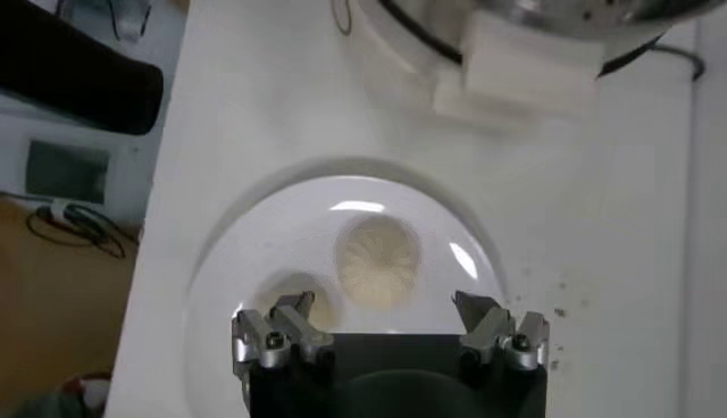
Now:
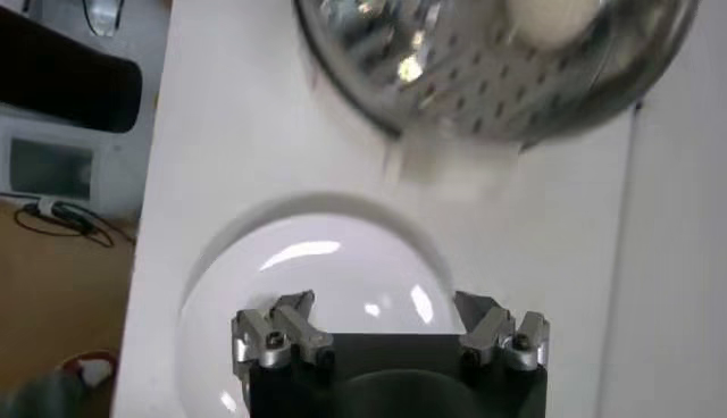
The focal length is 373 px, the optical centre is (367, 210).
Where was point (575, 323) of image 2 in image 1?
[640, 311]
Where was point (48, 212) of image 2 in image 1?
[60, 216]
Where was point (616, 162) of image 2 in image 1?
[673, 129]
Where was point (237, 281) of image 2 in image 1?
[252, 249]
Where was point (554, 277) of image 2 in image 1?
[612, 256]
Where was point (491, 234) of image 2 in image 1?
[537, 205]
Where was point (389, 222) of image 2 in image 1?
[421, 188]
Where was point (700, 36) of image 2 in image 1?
out of view
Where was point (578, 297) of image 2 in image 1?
[641, 280]
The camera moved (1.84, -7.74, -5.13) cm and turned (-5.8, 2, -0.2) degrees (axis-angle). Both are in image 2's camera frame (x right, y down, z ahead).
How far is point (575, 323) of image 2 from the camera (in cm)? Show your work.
Match in image 1: (640, 311)
Lens distortion: small
Corrected for the turn = (640, 311) rotated by (5.8, -2, 0.2) degrees = (615, 270)
Shift in y = 270 - 323 = -53 px
Pixels from centre = 270 - 210 = 60 px
Depth = (focal length · move down - pixels from centre · move ahead) / shift = (373 · (-7.74) - 60 · (-5.13)) / (-53) = (-2887.02 - (-307.8)) / (-53) = -2579.22 / (-53) = 48.7 cm
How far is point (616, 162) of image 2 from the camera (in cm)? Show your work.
Match in image 1: (673, 129)
Lens distortion: small
Corrected for the turn = (673, 129) rotated by (5.8, -2, 0.2) degrees = (660, 92)
Shift in y = 92 - 162 = -70 px
Pixels from centre = 92 - 210 = -118 px
Depth = (focal length · move down - pixels from centre · move ahead) / shift = (373 · (-7.74) - (-118) · (-5.13)) / (-70) = (-2887.02 - 605.34) / (-70) = -3492.36 / (-70) = 49.9 cm
